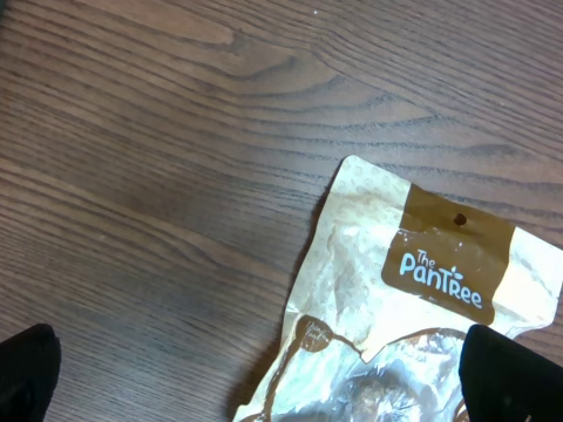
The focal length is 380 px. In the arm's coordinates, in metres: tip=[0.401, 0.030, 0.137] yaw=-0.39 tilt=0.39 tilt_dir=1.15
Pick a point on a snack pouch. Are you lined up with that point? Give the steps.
Snack pouch: at (421, 269)
Where the gripper would land: (249, 251)
Error right in the picture ≈ 0.097 m
Error up in the picture ≈ -0.005 m
Picture right, in the arm's axes = (cos(yaw), sin(yaw)) = (cos(-0.39), sin(-0.39)) = (0.925, -0.380)
Picture up, in the arm's axes = (-sin(yaw), cos(yaw)) = (0.380, 0.925)
Move = error right × picture right + error up × picture up = 0.097 × (0.925, -0.380) + (-0.005) × (0.380, 0.925) = (0.088, -0.041) m
Goal = tip + move = (0.401, 0.030) + (0.088, -0.041) = (0.489, -0.011) m
Length of the move = √(0.088² + (-0.041)²) = 0.097 m
Lined up (within 0.02 m)? 0.097 ≥ 0.02, so no
